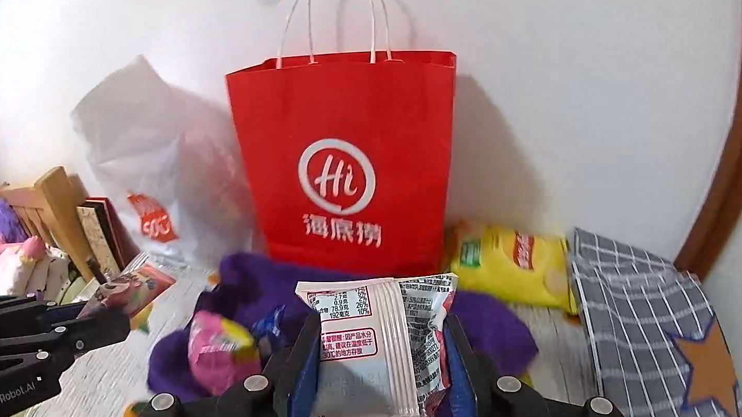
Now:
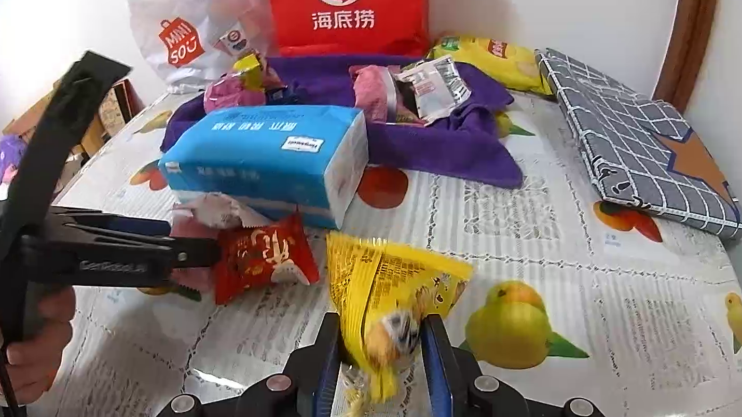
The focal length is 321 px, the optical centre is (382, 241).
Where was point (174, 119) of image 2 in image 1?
[156, 363]
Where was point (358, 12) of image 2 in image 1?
[361, 225]
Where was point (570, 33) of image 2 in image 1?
[603, 210]
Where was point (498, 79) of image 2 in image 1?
[521, 302]
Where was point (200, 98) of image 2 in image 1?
[180, 335]
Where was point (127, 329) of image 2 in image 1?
out of view
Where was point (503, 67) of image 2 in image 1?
[528, 285]
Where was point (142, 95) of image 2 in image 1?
[126, 219]
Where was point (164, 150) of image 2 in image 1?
[151, 390]
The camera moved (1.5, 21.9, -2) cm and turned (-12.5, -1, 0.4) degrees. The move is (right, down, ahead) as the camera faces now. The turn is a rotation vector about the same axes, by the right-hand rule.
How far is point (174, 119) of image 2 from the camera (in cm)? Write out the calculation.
Same point in image 1: (156, 363)
Lens distortion: too large to triangulate
Depth ≈ 30.0 cm
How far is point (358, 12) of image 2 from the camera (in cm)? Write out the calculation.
Same point in image 1: (361, 225)
Lens distortion: too large to triangulate
Depth ≈ 35.3 cm
